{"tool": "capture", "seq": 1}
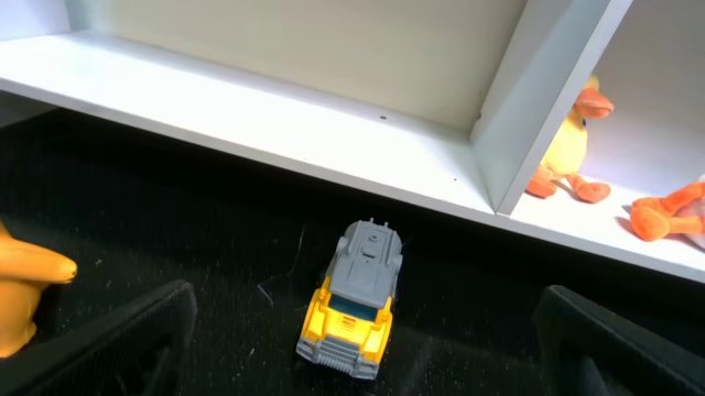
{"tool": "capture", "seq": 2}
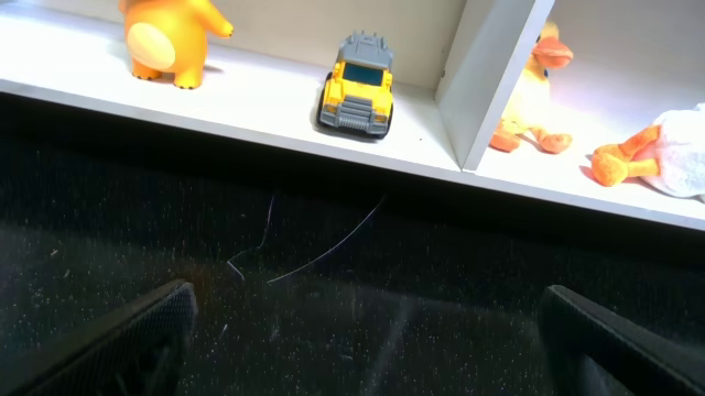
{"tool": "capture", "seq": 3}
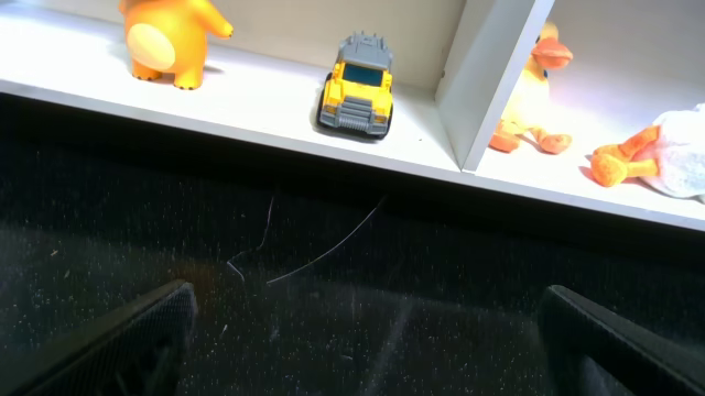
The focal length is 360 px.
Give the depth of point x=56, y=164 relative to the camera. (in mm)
356

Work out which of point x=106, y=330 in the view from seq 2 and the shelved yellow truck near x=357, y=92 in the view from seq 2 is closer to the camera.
point x=106, y=330 in the view from seq 2

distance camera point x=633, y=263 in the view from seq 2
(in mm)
408

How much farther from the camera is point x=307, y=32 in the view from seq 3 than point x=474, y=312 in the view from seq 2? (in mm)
117

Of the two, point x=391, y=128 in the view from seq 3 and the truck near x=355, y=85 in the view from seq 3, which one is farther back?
point x=391, y=128 in the view from seq 3

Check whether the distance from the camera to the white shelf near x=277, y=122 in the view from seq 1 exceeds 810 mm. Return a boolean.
false

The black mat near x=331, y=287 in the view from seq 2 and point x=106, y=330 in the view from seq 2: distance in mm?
236

